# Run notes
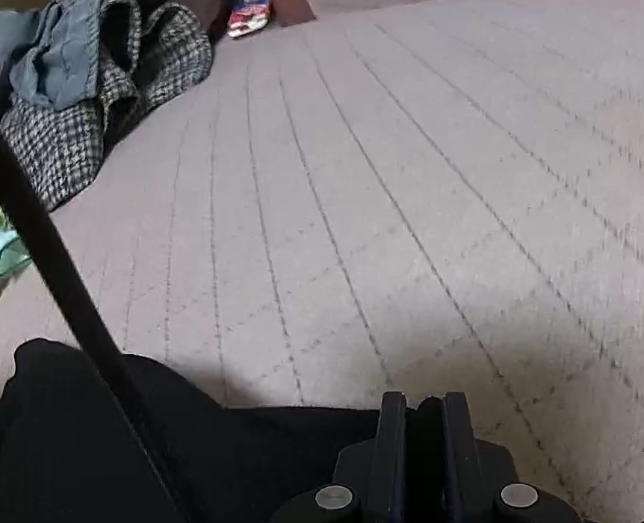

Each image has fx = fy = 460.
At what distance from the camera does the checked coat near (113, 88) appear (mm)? Approx. 470 millimetres
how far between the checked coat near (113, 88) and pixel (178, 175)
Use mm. Approx. 221 millimetres
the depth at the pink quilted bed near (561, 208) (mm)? Approx. 164 millimetres
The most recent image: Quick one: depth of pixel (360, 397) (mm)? Approx. 155 millimetres
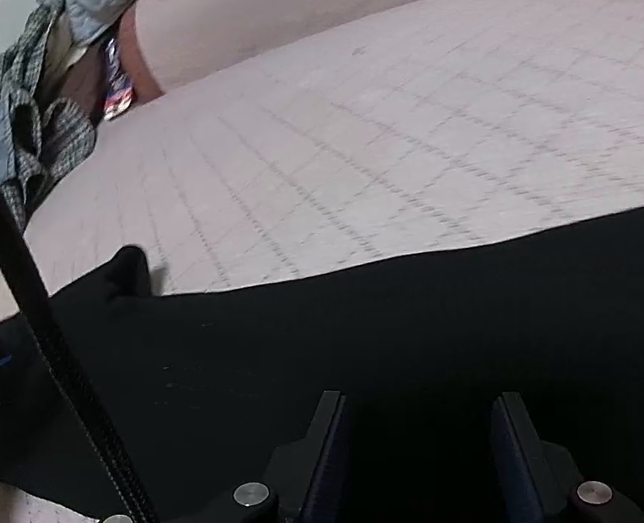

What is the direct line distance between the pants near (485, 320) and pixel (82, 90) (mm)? Approx. 857 millimetres
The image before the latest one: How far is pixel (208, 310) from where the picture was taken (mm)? Approx. 225 millimetres
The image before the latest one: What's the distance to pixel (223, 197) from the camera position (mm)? Approx. 291 millimetres
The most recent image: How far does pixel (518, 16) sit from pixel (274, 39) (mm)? Approx. 385 millimetres
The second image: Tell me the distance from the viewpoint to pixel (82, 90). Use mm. Approx. 735 millimetres
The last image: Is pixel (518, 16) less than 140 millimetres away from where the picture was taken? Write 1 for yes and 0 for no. 0
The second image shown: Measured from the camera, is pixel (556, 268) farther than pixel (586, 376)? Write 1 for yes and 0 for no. 1
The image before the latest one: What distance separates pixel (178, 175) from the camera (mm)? Approx. 352 millimetres
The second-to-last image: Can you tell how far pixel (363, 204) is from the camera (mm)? Approx. 222 millimetres
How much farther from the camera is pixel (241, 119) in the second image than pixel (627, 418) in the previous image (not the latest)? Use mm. 323 millimetres
